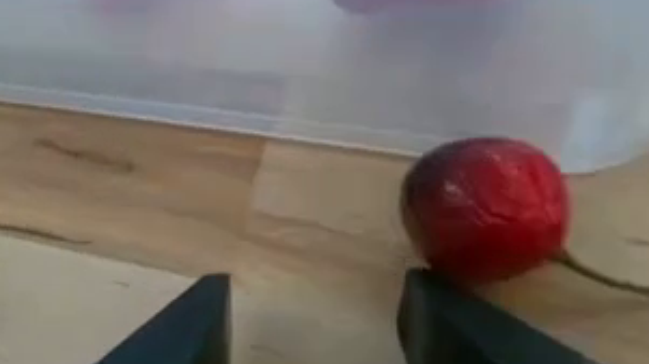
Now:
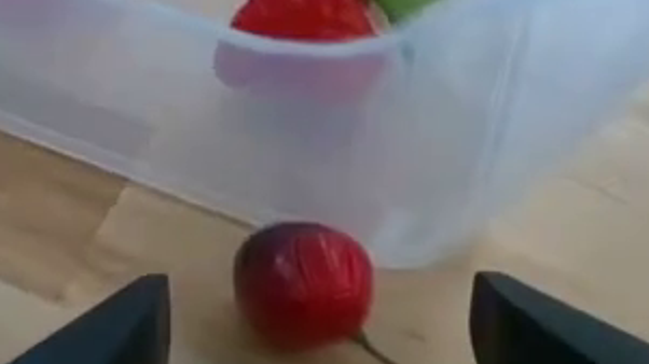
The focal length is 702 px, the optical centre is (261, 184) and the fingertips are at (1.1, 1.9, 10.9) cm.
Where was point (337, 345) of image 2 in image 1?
[536, 270]
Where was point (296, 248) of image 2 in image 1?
[466, 171]
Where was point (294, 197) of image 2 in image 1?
[458, 115]
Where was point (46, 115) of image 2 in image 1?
[172, 91]
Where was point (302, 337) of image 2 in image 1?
[490, 268]
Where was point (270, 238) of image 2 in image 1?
[435, 165]
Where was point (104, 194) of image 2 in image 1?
[250, 161]
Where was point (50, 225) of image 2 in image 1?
[202, 204]
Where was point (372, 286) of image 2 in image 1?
[566, 196]
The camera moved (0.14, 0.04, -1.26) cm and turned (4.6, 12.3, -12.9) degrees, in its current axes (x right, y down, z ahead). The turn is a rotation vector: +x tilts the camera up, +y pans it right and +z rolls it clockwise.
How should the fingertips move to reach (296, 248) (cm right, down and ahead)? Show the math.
Match in image 1: (466, 171)
Lens distortion: small
Without the rotation = (466, 171) rotated by (-4.6, -12.3, 12.9) degrees = (303, 255)
Shift in x = 303 − 296 = 7 px, too small to triangulate
Depth ≈ 12.3 cm
Right of the camera = (x − centre x) × depth / focal length = (296 − 261) × 12.3 / 702 = 0.6 cm
Down from the camera = (y − centre y) × depth / focal length = (248 − 184) × 12.3 / 702 = 1.1 cm
Offset = (right, down, depth) − fingertips = (0.6, 1.1, 12.3) − (1.1, 1.9, 10.9) = (-0.5, -0.8, 1.4) cm
Between the fingers? no
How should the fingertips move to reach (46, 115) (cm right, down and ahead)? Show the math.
Match in image 1: (172, 91)
Lens distortion: small
Without the rotation = (172, 91) rotated by (-4.6, -12.3, 12.9) degrees = (33, 109)
Shift in x = 33 − 46 = -13 px
Pixels from centre = 33 − 261 = -228 px
Depth = (focal length × move right − pixels from centre × move ahead) / shift = (702 × 0.14 − (-228) × (-1.26)) / (-13) = (98.28 − 287.28) / (-13) = -189 / (-13) = 14.5 cm
Right of the camera = (x − centre x) × depth / focal length = (46 − 261) × 14.5 / 702 = -4.4 cm
Down from the camera = (y − centre y) × depth / focal length = (115 − 184) × 14.5 / 702 = -1.4 cm
Offset = (right, down, depth) − fingertips = (-4.4, -1.4, 14.5) − (1.1, 1.9, 10.9) = (-5.5, -3.3, 3.6) cm
Between the fingers? no
